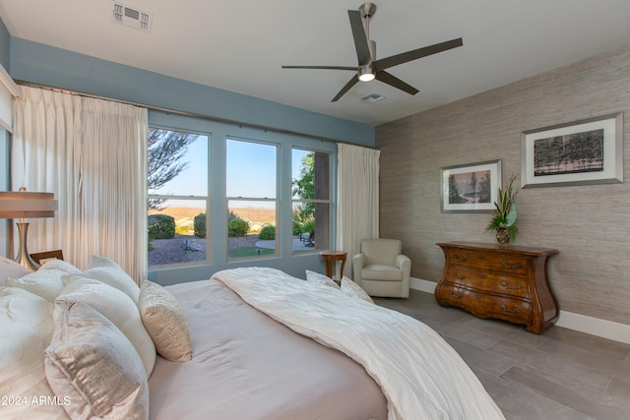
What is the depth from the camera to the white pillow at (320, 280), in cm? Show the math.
Edges: (305, 276), (339, 286)
Physical span across the line of sight ≈ 29.7 cm
Apparent span = √((339 − 305)² + (286 − 276)²) = 35 px
Focal length ≈ 280 px
Depth = focal length × physical span ÷ apparent span = 280 × 29.7 ÷ 35 = 237.6 cm
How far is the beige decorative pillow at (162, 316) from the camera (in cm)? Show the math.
Edges: (153, 282), (176, 361)
Physical span across the line of sight ≈ 38.0 cm
Apparent span = √((176 − 153)² + (361 − 282)²) = 82 px
Depth = focal length × physical span ÷ apparent span = 280 × 38.0 ÷ 82 = 129.8 cm
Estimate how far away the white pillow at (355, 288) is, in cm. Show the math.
Edges: (340, 282), (373, 302)
Physical span across the line of sight ≈ 28.9 cm
Apparent span = √((373 − 340)² + (302 − 282)²) = 39 px
Depth = focal length × physical span ÷ apparent span = 280 × 28.9 ÷ 39 = 207.5 cm
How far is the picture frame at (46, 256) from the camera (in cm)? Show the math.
Edges: (31, 258), (63, 253)
Physical span across the line of sight ≈ 28.9 cm
Apparent span = √((63 − 31)² + (258 − 253)²) = 32 px
Depth = focal length × physical span ÷ apparent span = 280 × 28.9 ÷ 32 = 252.9 cm
